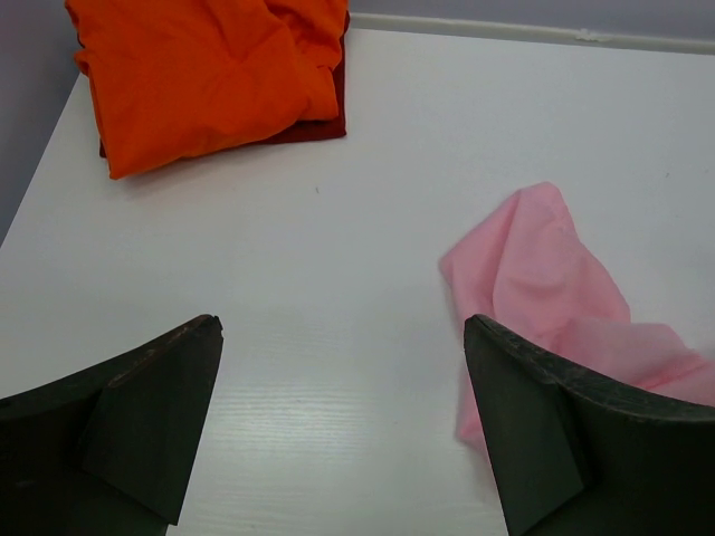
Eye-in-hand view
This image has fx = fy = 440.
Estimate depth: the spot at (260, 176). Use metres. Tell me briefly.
Estimated at 0.432 metres.
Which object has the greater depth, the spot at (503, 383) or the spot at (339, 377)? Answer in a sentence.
It would be the spot at (339, 377).
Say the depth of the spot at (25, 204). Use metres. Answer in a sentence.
The depth is 0.411 metres.
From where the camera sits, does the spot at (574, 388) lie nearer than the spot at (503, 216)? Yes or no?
yes
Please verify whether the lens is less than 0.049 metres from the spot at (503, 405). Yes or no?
no
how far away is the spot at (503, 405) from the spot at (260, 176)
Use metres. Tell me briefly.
Best guess: 0.372 metres.
